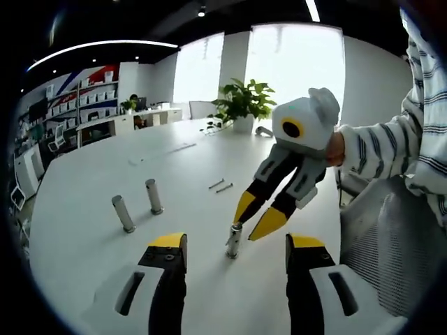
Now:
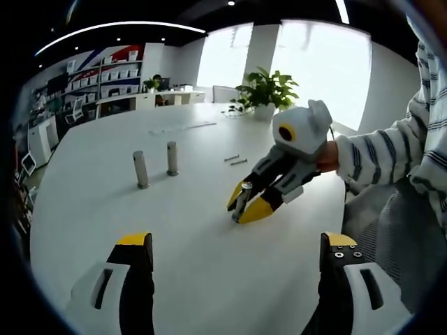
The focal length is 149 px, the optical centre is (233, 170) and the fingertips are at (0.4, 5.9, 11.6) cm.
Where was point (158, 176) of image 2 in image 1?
[144, 215]
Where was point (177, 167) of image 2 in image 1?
[160, 204]
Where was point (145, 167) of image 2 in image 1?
[127, 212]
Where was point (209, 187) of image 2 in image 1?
[197, 222]
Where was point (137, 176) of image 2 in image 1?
[121, 220]
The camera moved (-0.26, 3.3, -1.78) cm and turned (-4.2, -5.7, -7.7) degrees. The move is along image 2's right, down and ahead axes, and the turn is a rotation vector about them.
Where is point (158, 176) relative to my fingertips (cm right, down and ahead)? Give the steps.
In image 1: (144, 215)
Lens distortion: too large to triangulate
Estimated depth ≈ 26.6 cm
Right of the camera ≈ -14.7 cm
Down from the camera ≈ 1.0 cm
From the fingertips = (right, down, depth) − fingertips = (-14.7, 1.0, 26.6) − (0.4, 5.9, 11.6) = (-15.1, -4.9, 15.0) cm
Between the fingers? no
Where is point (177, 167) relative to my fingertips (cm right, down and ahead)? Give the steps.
In image 1: (160, 204)
Lens distortion: too large to triangulate
Estimated depth ≈ 27.7 cm
Right of the camera ≈ -11.1 cm
Down from the camera ≈ -0.7 cm
From the fingertips = (right, down, depth) − fingertips = (-11.1, -0.7, 27.7) − (0.4, 5.9, 11.6) = (-11.5, -6.6, 16.1) cm
Between the fingers? no
